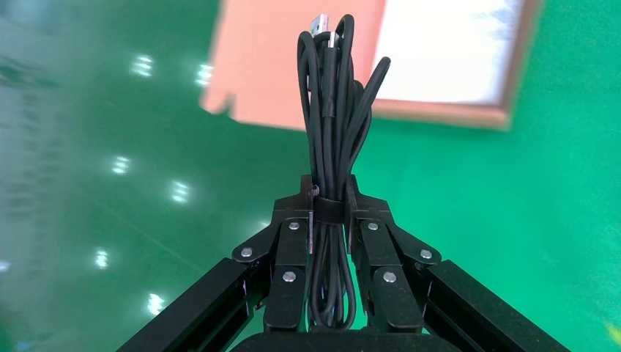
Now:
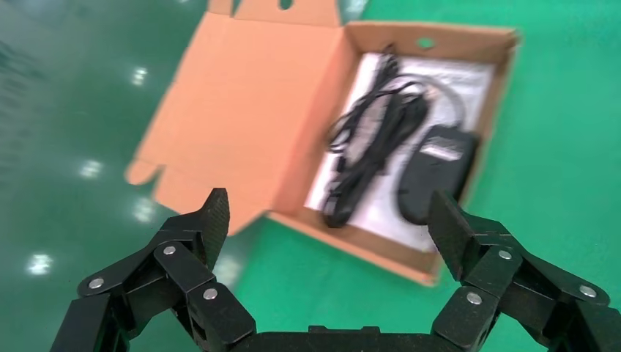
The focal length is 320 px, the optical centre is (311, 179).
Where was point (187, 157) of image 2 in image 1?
[253, 78]
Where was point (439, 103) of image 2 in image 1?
out of view
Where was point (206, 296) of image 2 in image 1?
on the gripper
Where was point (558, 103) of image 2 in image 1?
out of view
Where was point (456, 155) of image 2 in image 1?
out of view
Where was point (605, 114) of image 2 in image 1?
out of view
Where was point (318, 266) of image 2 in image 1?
[394, 142]
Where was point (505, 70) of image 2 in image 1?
out of view
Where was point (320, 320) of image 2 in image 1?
[405, 186]
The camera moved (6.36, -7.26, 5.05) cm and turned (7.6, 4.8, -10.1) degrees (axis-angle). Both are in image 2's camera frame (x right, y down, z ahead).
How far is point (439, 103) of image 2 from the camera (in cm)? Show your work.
Same point in image 1: out of view, so can't triangulate
Depth by eye: about 33.4 cm
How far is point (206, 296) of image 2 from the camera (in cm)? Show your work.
Same point in image 1: it moves with the camera, so can't triangulate
Depth by eye: about 8.5 cm
